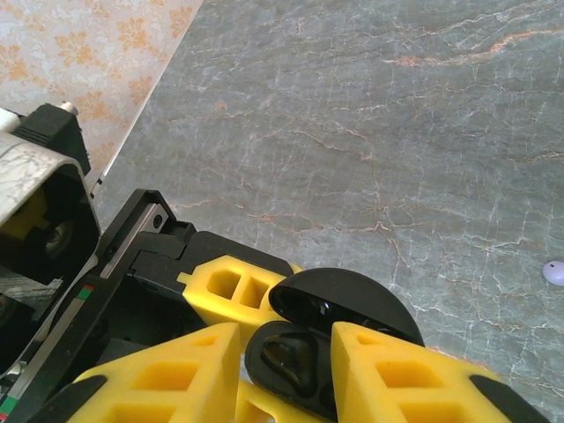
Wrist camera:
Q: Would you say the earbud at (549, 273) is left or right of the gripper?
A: I'd say right.
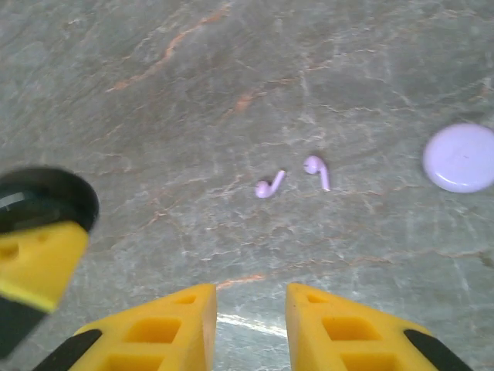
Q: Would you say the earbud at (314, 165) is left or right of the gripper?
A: I'd say right.
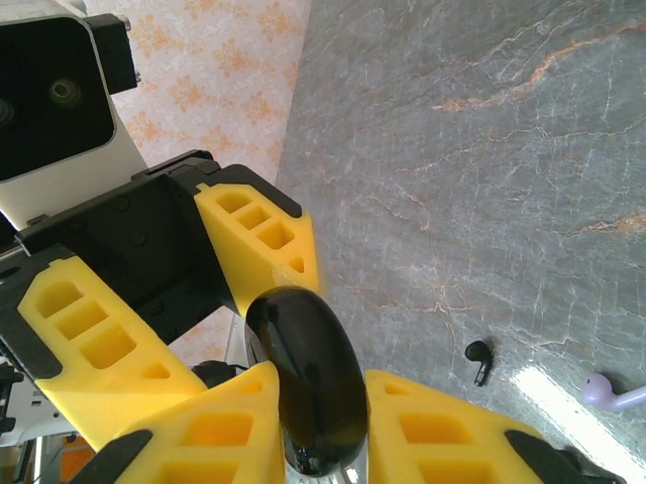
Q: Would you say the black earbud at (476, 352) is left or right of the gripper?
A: I'd say right.
